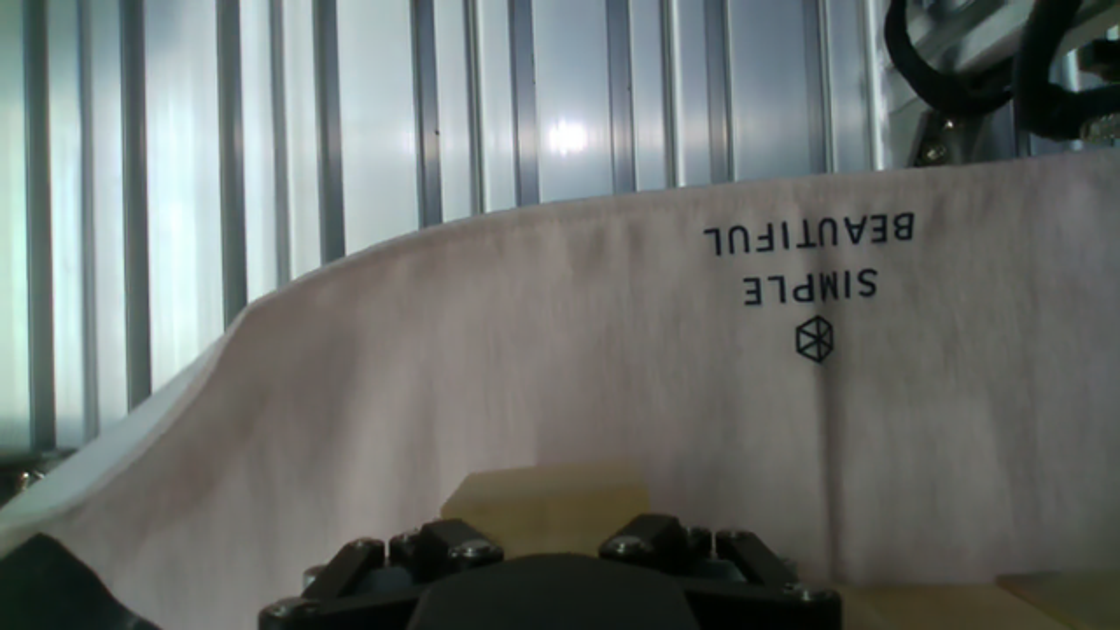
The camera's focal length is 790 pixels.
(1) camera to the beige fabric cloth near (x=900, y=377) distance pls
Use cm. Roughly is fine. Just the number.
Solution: 31
